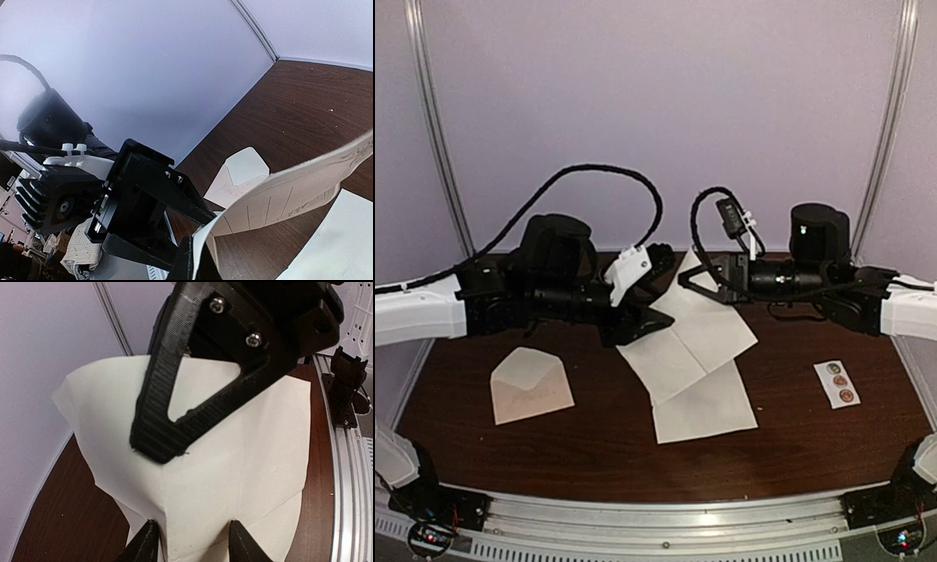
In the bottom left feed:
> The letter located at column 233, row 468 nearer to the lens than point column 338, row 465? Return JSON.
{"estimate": true}
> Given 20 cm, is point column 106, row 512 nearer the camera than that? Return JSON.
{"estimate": false}
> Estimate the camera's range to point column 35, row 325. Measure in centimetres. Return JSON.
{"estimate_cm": 38.2}
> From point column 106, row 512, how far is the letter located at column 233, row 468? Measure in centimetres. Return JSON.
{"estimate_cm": 37.7}
